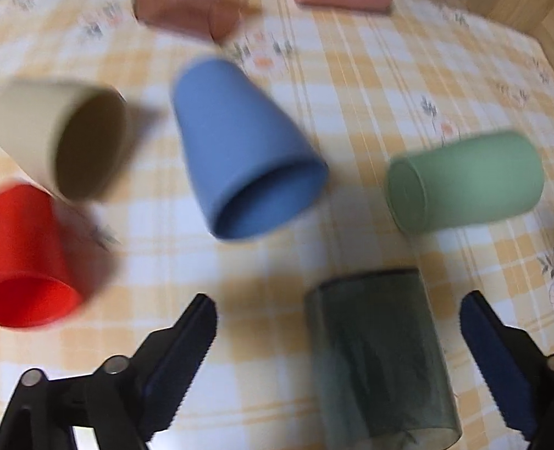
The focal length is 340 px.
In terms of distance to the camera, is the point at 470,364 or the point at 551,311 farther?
the point at 551,311

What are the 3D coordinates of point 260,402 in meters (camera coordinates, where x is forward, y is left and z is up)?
(0.170, 0.012, -0.098)

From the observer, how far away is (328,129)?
0.823 feet

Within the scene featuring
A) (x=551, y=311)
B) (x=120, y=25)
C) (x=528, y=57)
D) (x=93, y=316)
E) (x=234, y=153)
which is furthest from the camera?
(x=528, y=57)

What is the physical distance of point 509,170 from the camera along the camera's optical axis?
0.592 ft

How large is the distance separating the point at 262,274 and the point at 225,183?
0.232 feet

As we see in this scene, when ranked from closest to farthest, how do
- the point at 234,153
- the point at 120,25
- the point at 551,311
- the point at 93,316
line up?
the point at 234,153 → the point at 93,316 → the point at 551,311 → the point at 120,25

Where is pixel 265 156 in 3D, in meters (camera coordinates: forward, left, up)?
(0.148, 0.006, 0.030)

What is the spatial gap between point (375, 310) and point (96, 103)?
0.644 feet

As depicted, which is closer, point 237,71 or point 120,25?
point 237,71

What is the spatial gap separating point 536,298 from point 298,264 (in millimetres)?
202

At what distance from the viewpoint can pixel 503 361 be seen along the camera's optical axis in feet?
0.22

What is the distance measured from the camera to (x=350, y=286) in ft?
0.47

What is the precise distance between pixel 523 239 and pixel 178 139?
0.960ft

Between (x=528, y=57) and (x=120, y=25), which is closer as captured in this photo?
(x=120, y=25)

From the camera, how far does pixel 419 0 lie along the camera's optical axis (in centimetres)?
38.2

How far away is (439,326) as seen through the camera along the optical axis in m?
0.20

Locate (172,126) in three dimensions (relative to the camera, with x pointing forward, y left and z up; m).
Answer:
(0.231, 0.078, 0.069)

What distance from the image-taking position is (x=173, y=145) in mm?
225

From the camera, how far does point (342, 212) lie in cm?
22.3

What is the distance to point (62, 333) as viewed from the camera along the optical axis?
166 mm

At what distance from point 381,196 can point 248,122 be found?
11.9 centimetres

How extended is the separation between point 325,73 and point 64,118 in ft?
0.72
